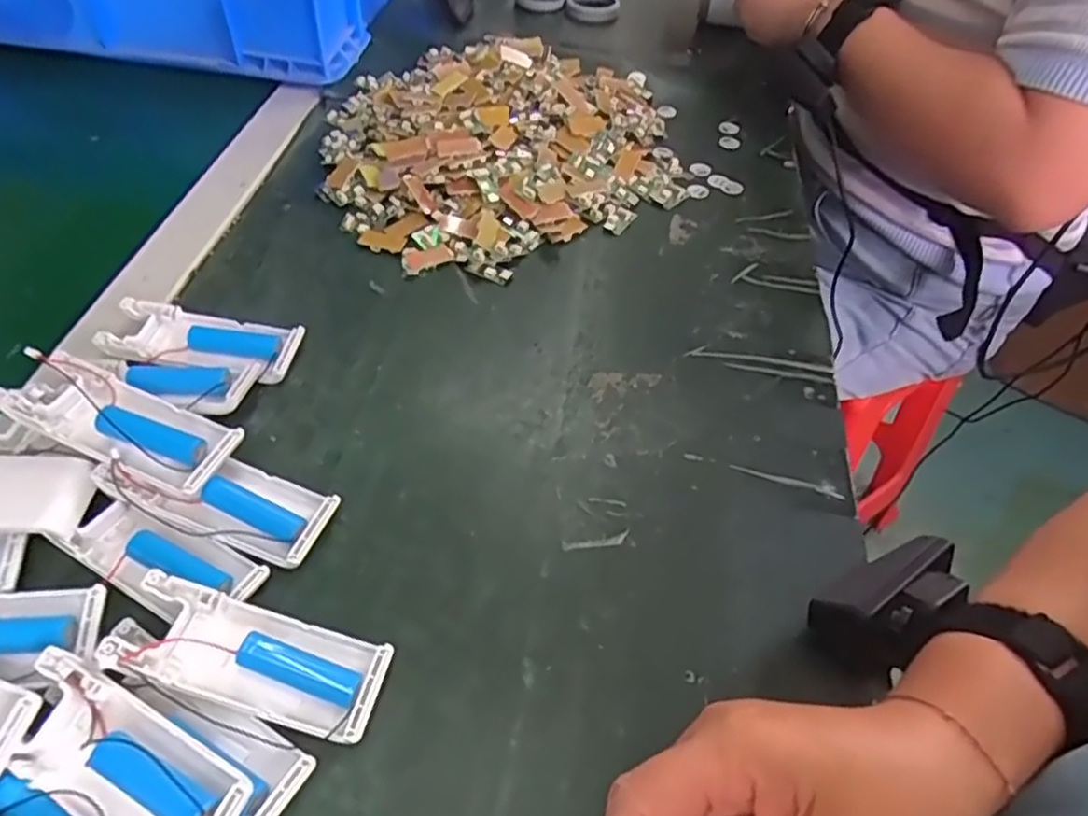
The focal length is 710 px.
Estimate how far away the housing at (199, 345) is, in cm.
41.0
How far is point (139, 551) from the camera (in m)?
0.304
